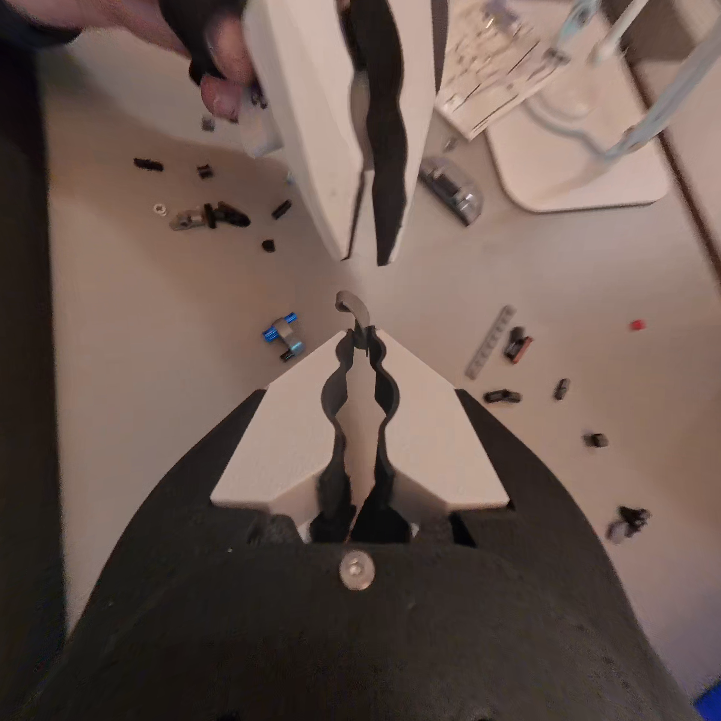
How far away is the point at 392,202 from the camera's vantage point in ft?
0.351

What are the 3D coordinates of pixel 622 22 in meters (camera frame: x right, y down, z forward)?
(0.127, -0.163, 0.146)

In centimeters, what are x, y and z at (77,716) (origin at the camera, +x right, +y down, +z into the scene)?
(-3.4, 4.3, 3.6)

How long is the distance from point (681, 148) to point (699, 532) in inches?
13.65

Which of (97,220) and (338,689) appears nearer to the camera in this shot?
(338,689)

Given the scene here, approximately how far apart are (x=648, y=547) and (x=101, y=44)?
52.9 centimetres

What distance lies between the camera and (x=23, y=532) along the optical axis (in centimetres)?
14.8

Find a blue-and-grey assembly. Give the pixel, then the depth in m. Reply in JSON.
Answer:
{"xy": [282, 328], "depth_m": 0.187}

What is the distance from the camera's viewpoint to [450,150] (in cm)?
25.2

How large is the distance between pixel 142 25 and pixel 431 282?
20.2 cm

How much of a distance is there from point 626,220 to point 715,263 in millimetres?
91

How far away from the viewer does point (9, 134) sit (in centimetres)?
18.4

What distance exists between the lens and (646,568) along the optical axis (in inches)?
8.04

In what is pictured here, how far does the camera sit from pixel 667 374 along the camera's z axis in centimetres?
23.9

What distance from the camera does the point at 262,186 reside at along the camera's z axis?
0.721 feet

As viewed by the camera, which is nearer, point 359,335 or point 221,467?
point 221,467

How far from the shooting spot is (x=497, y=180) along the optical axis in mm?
254

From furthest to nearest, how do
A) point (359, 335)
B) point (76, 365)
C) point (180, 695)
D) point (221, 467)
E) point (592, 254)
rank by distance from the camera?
1. point (592, 254)
2. point (76, 365)
3. point (359, 335)
4. point (221, 467)
5. point (180, 695)
